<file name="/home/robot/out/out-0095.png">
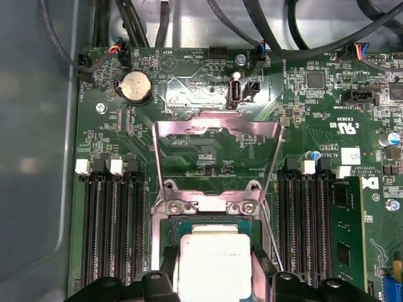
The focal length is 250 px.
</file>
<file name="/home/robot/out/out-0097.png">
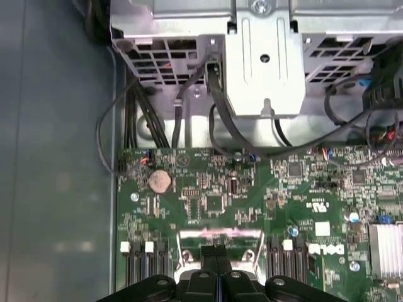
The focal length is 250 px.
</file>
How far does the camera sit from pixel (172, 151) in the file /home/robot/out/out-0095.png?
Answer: 6.5 in.
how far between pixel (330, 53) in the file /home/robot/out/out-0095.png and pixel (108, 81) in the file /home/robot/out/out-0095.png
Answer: 6.2 in.
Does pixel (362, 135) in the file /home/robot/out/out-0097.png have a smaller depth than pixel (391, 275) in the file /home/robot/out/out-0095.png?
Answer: No.
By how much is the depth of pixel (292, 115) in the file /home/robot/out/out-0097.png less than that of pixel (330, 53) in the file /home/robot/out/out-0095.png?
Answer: 0.9 in.
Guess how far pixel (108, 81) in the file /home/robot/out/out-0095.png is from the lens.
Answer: 6.7 in.
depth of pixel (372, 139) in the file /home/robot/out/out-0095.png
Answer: 6.7 in.
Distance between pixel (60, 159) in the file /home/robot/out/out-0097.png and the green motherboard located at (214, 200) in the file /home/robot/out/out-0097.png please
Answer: 5.2 in.
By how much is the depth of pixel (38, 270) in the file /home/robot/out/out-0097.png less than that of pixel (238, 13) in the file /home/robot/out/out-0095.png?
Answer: 2.7 in.
